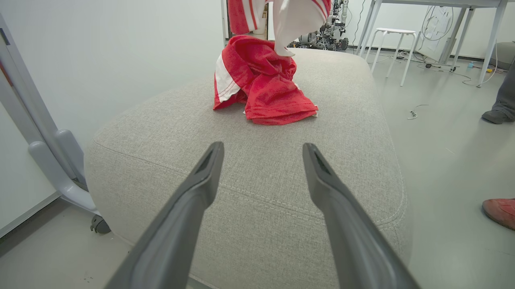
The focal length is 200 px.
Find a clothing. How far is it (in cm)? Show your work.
Position in the image: (254, 72)
Opposite edges: (215, 70), (302, 92)
Size in the image = √((302 − 215)² + (92 − 70)²) = 90 px
Real size ≈ 14.4 cm
Distance = focal length × real size ÷ size in the image = 200 × 14.4 ÷ 90 = 32.0 cm
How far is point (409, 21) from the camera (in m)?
2.583
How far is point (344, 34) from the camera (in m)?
2.998
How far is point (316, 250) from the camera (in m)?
0.202
